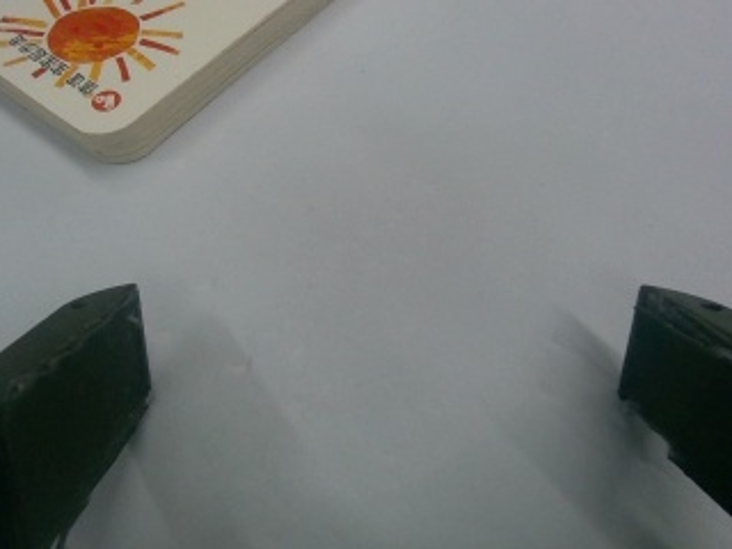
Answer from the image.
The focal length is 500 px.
Between point (669, 325) and point (495, 136), which is further from where the shot was taken? -> point (495, 136)
I'm trying to figure out if point (689, 97) or point (538, 419) is closer to the camera. Which? -> point (538, 419)
How far is point (200, 515) from where the picture was taken, in cm? -> approximately 8.5 centimeters
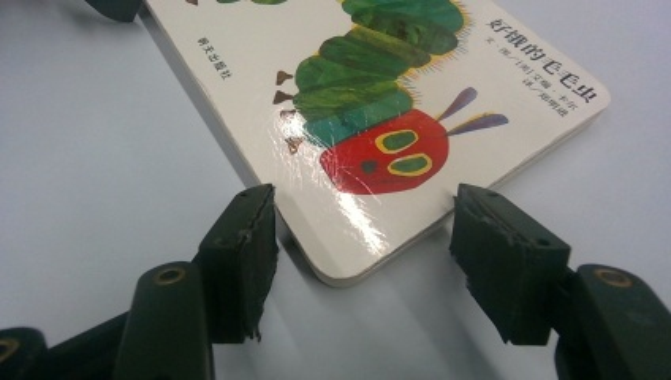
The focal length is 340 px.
Between point (611, 160) and point (228, 314), which is further from where the shot was taken? -> point (611, 160)
I'm trying to figure out if point (116, 40) or point (665, 250) is closer to the camera. Which? -> point (665, 250)
How far is point (263, 208) from where the picture was taken, in cm? -> approximately 8.0 centimeters
